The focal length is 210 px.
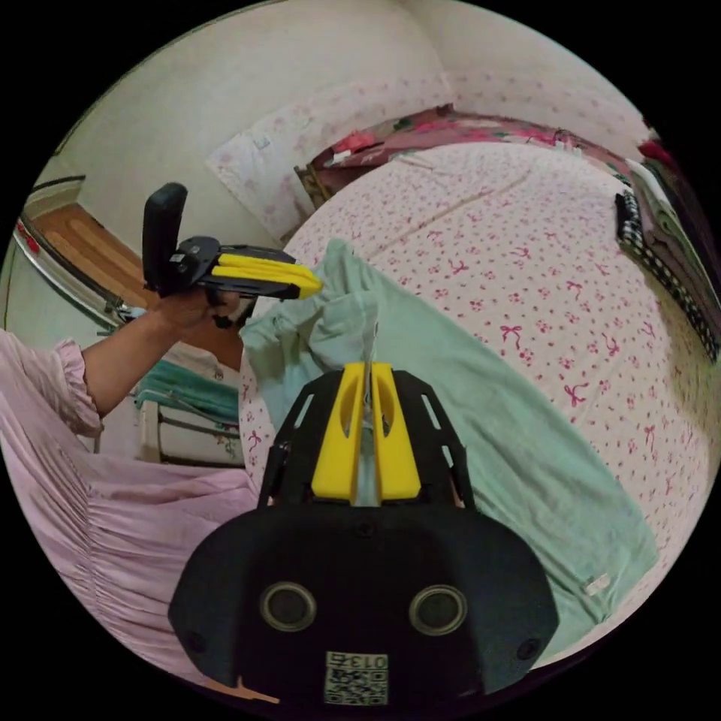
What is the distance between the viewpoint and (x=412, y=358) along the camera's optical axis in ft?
0.76

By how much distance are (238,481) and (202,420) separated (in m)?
0.48

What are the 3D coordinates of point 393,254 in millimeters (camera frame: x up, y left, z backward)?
(182, -52, -312)

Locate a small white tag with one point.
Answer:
[599,584]

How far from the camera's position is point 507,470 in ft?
0.49

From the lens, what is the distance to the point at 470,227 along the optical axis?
0.28 meters

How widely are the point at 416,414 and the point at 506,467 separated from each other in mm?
144

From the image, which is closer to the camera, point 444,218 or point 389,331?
point 389,331

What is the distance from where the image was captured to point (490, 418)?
0.17 metres

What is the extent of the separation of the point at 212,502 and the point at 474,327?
0.39 m

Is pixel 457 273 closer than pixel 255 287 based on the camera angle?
No

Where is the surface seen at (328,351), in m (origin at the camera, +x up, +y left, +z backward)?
(0.018, 0.039, -0.251)

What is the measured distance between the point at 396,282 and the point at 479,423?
21.5 cm

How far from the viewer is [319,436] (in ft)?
0.25

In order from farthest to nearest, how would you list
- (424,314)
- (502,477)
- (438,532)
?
(424,314)
(502,477)
(438,532)

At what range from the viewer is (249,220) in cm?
126.6

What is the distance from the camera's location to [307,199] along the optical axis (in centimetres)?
135.6

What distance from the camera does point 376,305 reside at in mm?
267
